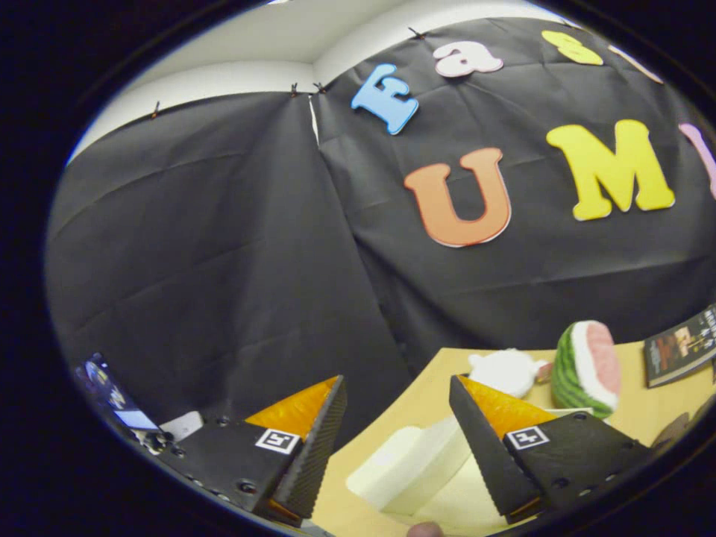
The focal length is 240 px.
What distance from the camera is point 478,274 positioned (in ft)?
2.232

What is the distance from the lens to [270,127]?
82.8cm

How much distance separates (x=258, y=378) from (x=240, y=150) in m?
0.997

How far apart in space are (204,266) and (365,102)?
0.947 metres

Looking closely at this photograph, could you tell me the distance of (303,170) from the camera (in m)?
0.884

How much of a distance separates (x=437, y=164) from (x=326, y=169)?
18.32 inches

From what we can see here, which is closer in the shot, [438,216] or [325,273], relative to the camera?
[438,216]

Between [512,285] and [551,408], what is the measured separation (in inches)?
17.12

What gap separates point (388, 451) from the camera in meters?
0.357

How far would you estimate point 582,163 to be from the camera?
35.5 centimetres

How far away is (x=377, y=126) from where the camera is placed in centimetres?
79.2

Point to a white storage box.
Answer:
(411, 466)

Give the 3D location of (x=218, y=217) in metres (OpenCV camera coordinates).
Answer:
(-0.515, -0.208, 0.745)

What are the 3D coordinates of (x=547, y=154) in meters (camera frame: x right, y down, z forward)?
(0.494, -0.371, 0.426)

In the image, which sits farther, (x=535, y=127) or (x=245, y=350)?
(x=245, y=350)

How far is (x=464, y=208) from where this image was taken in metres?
0.663

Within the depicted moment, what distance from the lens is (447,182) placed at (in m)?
0.679

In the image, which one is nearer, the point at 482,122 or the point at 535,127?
the point at 535,127
